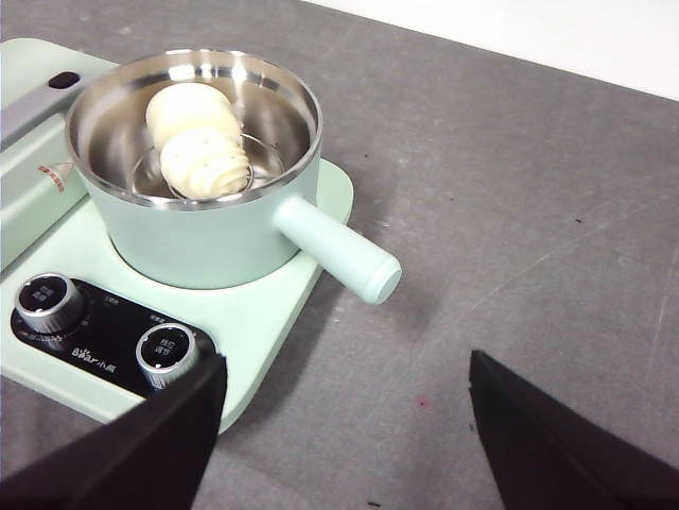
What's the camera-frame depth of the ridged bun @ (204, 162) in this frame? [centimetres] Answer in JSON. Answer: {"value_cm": 30.5}
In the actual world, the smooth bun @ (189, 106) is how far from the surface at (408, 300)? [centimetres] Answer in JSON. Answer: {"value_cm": 22.6}
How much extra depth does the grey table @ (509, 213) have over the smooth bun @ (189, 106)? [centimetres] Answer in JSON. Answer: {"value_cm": 14.6}
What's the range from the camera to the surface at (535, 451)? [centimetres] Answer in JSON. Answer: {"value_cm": 8.7}
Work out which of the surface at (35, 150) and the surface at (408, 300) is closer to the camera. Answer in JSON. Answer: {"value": "surface at (35, 150)"}
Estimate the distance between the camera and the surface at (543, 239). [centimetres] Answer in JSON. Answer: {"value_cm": 46.1}
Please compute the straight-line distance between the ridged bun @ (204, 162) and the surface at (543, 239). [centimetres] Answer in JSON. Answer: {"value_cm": 32.3}
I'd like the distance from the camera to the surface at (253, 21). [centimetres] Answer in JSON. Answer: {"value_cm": 67.0}
